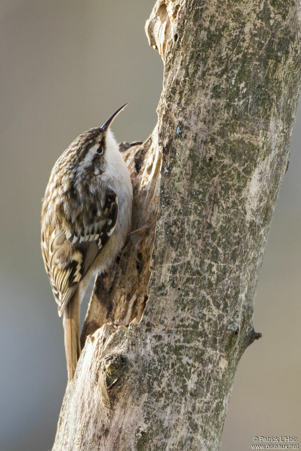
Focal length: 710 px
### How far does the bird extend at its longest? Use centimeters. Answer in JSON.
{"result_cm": 11.8}

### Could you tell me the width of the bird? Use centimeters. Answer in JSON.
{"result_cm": 3.7}

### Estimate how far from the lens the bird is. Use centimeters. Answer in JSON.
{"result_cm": 30.0}

